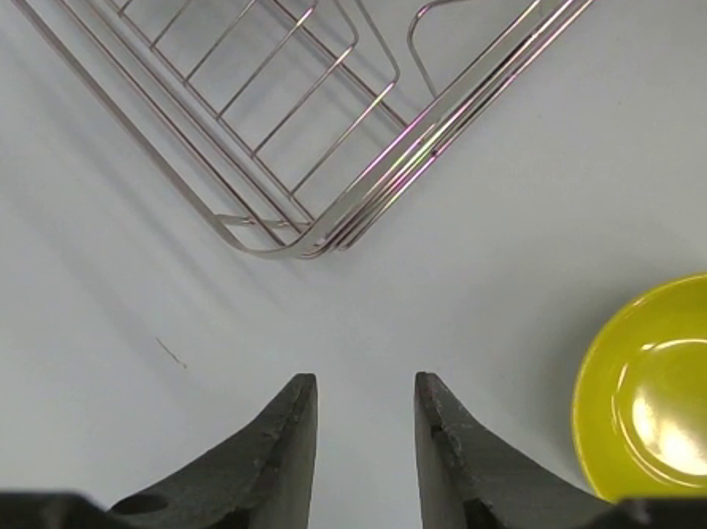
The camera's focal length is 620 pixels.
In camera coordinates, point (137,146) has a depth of 35.7 centimetres.
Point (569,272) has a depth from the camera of 28.6 centimetres.
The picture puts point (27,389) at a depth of 35.6 centimetres.
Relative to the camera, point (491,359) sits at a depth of 29.0 centimetres.
